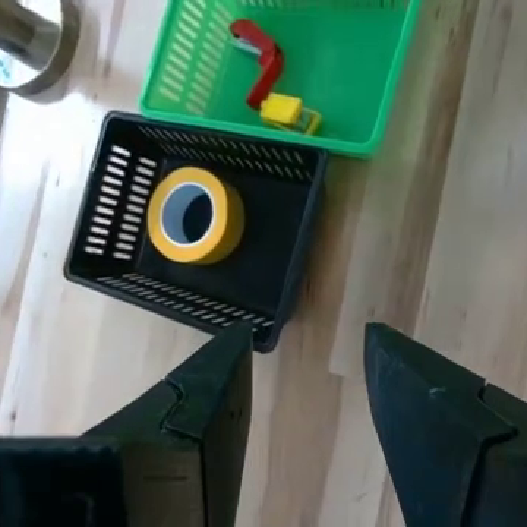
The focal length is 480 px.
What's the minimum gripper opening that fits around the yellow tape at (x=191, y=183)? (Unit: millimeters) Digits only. 65
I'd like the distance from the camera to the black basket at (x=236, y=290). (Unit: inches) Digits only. 12.3
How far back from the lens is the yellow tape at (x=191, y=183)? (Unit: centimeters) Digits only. 30.6
